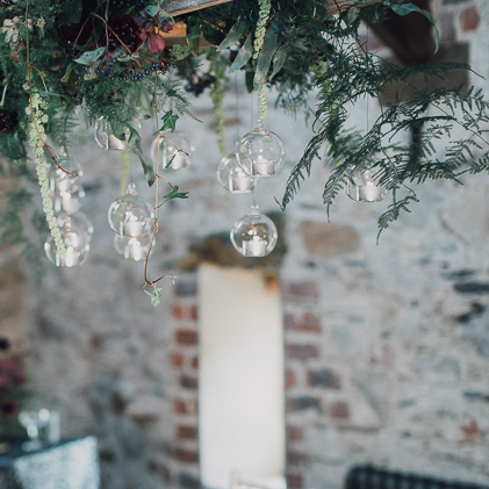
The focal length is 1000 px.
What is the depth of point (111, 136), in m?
1.76
